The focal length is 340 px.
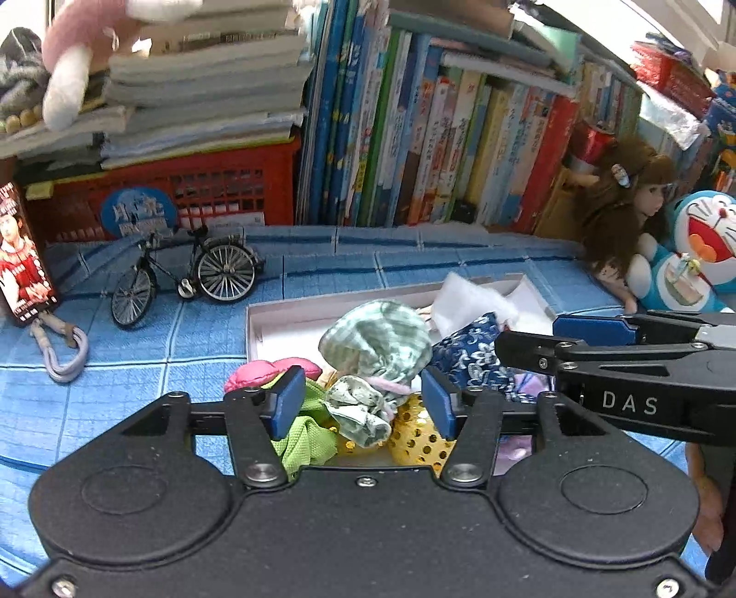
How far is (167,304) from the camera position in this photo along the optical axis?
314mm

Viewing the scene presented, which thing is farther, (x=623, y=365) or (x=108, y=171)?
(x=108, y=171)

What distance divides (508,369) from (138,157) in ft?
1.231

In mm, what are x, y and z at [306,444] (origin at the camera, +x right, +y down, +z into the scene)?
(-35, 89, 182)

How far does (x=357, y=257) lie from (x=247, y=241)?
0.128m

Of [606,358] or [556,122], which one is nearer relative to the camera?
[606,358]

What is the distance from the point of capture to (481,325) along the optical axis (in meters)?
0.256

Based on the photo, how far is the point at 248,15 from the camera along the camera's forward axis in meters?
0.231

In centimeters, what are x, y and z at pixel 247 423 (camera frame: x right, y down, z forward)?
(-3.1, 3.4, 8.0)

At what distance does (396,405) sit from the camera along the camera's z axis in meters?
0.213

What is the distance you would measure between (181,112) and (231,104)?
0.159 feet

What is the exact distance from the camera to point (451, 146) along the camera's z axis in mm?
408

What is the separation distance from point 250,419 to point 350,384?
0.419 feet

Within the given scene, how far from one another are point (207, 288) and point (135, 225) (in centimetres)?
13.0

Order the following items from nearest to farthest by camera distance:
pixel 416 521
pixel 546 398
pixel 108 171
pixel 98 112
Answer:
pixel 416 521
pixel 546 398
pixel 98 112
pixel 108 171

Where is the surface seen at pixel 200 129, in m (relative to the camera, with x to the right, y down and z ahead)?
(-0.153, -0.148, 0.266)

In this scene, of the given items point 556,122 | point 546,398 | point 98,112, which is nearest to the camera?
point 546,398

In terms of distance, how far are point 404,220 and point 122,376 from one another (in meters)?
0.397

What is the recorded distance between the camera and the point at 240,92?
25.9cm

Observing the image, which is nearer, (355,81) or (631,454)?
(631,454)

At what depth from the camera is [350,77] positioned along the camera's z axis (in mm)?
294

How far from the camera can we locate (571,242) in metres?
0.470

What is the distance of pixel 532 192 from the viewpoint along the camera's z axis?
0.469m
